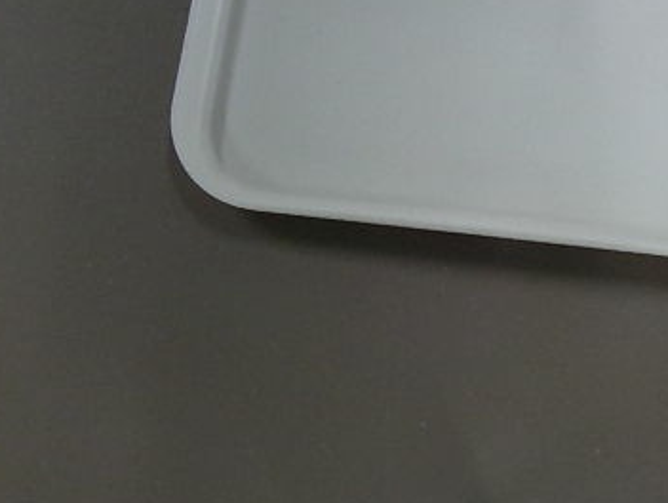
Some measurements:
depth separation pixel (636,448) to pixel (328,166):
4.2 centimetres
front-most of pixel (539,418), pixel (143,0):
Pixel (539,418)
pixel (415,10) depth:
31.5 centimetres
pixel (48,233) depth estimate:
33.0 centimetres
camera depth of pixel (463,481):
27.9 centimetres
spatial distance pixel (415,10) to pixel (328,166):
6.4 centimetres
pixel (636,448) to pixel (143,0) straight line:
23.8 centimetres
